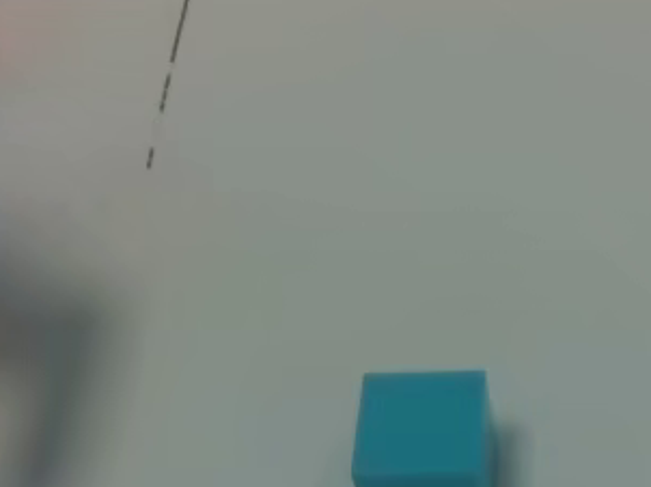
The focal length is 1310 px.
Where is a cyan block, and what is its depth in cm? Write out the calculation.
Position in the image: (423, 442)
Endpoints: (354, 455), (494, 455)
Span in pixels = 494 - 354 = 140 px
True span ~ 4.4 cm
Distance from the camera = focal length * true span / span in pixels = 1310 * 4.4 / 140 = 41.2 cm
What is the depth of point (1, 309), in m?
0.533
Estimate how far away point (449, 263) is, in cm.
52.2
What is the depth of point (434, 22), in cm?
62.3
